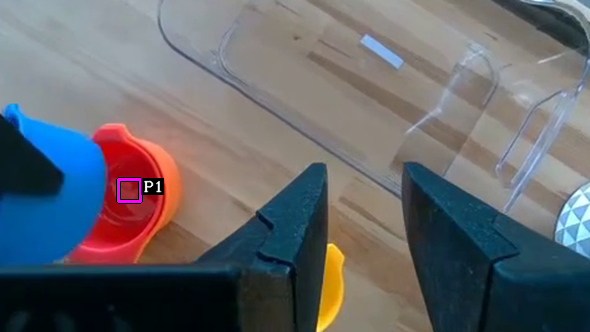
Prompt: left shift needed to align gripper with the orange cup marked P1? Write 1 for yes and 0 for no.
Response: 1

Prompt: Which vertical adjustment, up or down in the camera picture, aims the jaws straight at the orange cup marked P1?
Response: down

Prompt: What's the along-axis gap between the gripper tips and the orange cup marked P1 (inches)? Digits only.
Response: 7.0

